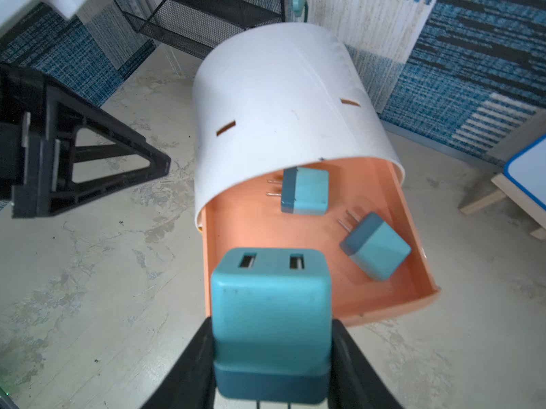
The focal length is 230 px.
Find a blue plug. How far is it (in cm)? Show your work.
Pixel: (378, 250)
Edges: (352, 260), (387, 224)
Apparent span = √((387 − 352)² + (260 − 224)²) = 50 px
Real span ≈ 4.3 cm
Depth = focal length × real span ÷ apparent span = 230 × 4.3 ÷ 50 = 19.8 cm
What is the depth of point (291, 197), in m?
0.219
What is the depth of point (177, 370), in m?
0.068
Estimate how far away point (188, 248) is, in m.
0.423
